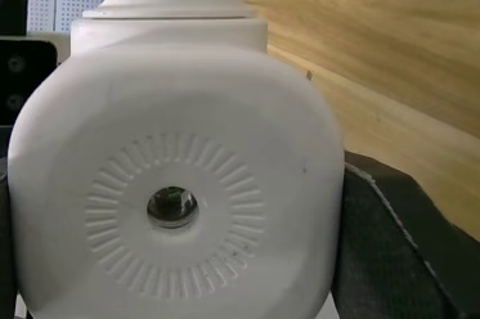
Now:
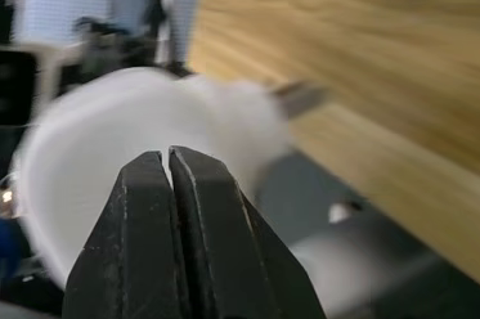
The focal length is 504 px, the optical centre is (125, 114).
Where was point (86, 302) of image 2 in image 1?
on the gripper
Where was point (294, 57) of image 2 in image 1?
[337, 48]
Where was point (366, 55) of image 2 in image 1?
[420, 42]
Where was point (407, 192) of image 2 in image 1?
[474, 196]
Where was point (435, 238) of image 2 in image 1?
out of view
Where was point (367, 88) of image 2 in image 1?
[423, 78]
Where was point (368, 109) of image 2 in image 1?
[425, 103]
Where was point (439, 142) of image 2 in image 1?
out of view
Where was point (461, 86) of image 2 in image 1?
out of view
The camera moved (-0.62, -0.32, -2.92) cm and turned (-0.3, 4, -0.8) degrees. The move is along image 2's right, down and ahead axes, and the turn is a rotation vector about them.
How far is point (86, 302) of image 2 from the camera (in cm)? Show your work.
In image 1: it moves with the camera, so can't triangulate
Estimated depth ≈ 6.2 cm
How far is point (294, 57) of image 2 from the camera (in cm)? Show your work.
In image 1: (337, 48)
Lens distortion: small
With the camera's turn undone = (337, 48) rotated by (0.3, -4, 0.8) degrees = (298, 50)
Disparity in y = 50 − 57 = -7 px, too small to triangulate
Estimated depth ≈ 45.9 cm
